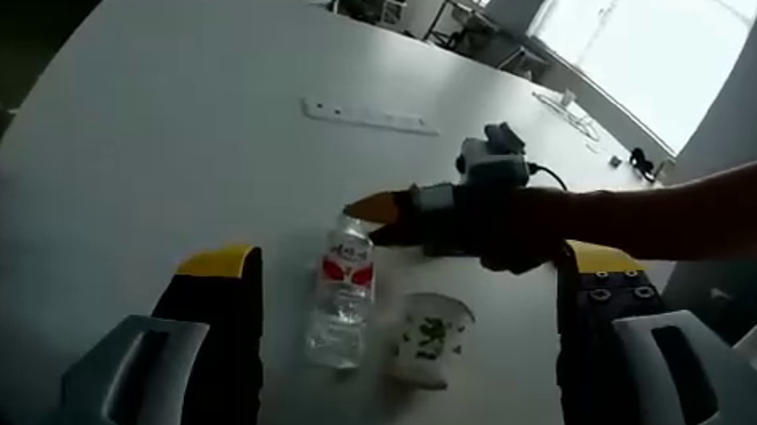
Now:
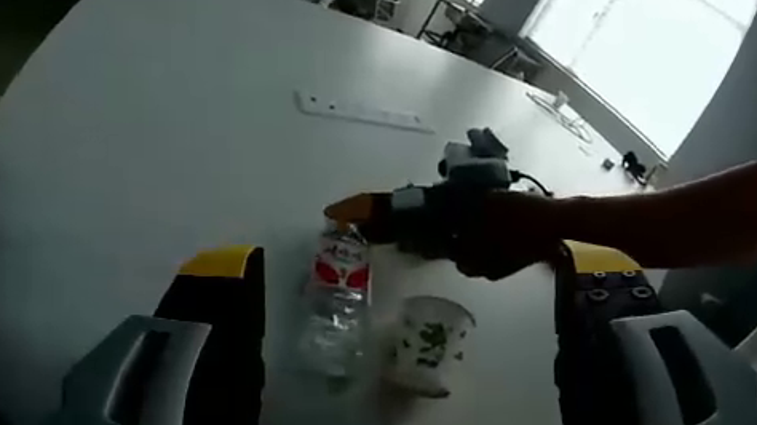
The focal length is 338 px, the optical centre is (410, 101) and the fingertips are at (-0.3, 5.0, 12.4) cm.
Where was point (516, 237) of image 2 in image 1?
[538, 231]
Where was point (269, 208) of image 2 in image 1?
[278, 213]
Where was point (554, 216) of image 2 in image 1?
[575, 210]
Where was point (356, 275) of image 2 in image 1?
[361, 273]
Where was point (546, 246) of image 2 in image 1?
[553, 246]
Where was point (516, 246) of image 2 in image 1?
[537, 241]
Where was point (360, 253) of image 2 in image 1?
[366, 252]
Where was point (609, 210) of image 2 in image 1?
[627, 204]
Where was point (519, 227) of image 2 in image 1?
[542, 222]
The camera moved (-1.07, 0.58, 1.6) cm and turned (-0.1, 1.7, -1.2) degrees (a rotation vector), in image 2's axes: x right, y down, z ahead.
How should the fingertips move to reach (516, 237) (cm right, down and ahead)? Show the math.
Match in image 1: (538, 231)
Lens distortion: too large to triangulate
Depth by eye ≈ 27.2 cm
Right of the camera ≈ 9.4 cm
Down from the camera ≈ 12.1 cm
From the fingertips = (right, down, depth) - fingertips = (9.4, 12.1, 27.2) - (-0.3, 5.0, 12.4) = (9.7, 7.1, 14.8) cm
Between the fingers? no
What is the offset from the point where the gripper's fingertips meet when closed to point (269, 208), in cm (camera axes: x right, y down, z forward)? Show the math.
Match in image 1: (278, 213)
Lens distortion: too large to triangulate
Depth by eye ≈ 32.2 cm
Right of the camera ≈ -14.9 cm
Down from the camera ≈ 11.3 cm
From the fingertips = (right, down, depth) - fingertips = (-14.9, 11.3, 32.2) - (-0.3, 5.0, 12.4) = (-14.6, 6.3, 19.8) cm
Between the fingers? no
